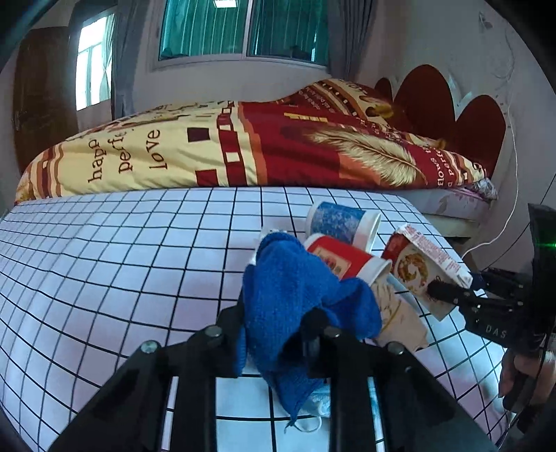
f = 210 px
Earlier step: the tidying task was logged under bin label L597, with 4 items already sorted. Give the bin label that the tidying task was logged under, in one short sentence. The task was logged under bin label L597.
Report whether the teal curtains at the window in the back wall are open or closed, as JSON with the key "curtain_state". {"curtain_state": "closed"}
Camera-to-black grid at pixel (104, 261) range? 22.1 centimetres
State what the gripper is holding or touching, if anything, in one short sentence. The gripper is holding a crumpled blue cloth.
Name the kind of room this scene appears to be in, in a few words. A bedroom
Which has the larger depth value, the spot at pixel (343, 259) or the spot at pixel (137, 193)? the spot at pixel (137, 193)
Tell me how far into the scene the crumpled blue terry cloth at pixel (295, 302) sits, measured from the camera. 9.1 centimetres
